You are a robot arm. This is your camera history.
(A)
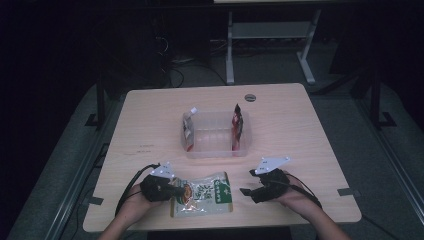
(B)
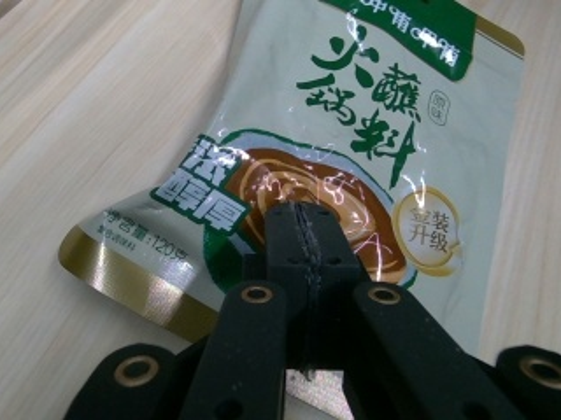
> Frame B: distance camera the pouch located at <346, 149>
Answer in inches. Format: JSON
{"answer_in": 5.1}
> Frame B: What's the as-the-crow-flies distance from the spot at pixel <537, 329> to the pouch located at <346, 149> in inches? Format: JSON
{"answer_in": 3.5}
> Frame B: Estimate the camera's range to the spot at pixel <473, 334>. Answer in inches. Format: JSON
{"answer_in": 5.0}
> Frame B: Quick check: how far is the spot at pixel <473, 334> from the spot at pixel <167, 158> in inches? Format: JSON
{"answer_in": 4.6}
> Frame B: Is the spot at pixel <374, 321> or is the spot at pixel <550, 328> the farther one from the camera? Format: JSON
{"answer": "spot at pixel <550, 328>"}
